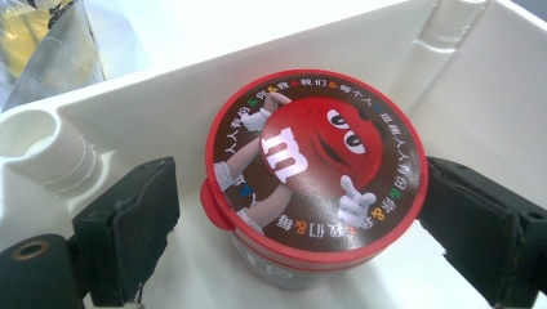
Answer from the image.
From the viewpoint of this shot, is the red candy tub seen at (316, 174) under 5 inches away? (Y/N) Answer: Y
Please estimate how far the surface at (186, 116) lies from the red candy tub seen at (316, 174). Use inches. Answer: approx. 2.2 inches
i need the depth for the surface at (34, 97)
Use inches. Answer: approx. 4.4 inches
